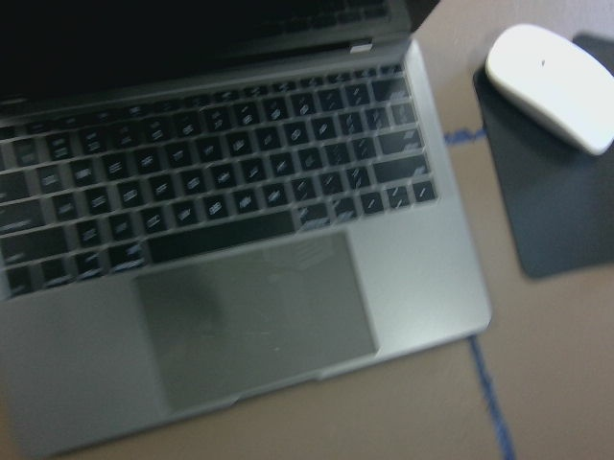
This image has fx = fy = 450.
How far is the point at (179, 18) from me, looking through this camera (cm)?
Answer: 24.4 cm
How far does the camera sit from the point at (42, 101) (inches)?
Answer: 10.9 in
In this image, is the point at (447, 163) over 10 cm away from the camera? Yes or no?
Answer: yes
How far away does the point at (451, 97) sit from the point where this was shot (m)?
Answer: 0.326 m
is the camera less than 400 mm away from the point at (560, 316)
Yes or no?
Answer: yes
